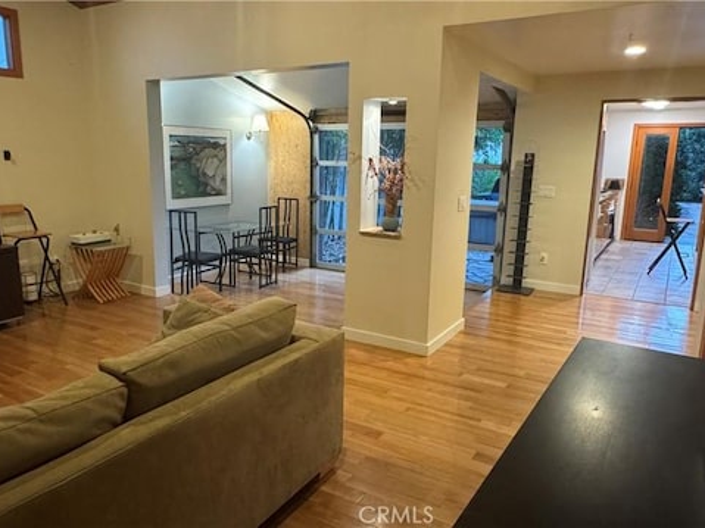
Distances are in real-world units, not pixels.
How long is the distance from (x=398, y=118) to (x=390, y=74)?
104 inches

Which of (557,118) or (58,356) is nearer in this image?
(58,356)

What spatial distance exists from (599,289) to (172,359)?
5.70 meters

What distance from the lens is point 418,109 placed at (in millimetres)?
3817

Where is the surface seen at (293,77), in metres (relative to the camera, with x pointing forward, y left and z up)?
(6.08, 0.67, 2.13)

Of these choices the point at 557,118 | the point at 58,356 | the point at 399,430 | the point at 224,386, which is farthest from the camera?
the point at 557,118

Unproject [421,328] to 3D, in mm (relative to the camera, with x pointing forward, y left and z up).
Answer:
(4071, -518, -489)

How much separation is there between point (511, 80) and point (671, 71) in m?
1.57

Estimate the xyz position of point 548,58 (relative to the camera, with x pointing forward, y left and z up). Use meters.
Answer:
(4.79, -1.71, 1.81)

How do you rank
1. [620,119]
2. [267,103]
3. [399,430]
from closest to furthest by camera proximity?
[399,430] → [267,103] → [620,119]

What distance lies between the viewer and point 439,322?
4270 mm

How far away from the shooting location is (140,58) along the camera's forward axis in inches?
206

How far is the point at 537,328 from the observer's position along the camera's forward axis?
15.8ft

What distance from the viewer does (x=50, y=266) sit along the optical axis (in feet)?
17.2

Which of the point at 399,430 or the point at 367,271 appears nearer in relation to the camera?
the point at 399,430

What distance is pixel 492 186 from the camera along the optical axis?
6541 millimetres

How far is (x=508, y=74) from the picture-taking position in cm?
500

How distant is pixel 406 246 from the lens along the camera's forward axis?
4035 millimetres

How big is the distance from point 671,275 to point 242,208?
223 inches

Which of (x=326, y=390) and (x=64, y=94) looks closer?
(x=326, y=390)

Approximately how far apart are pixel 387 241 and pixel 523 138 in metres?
2.81

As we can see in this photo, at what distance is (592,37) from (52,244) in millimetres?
5256

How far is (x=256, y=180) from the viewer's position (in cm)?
737
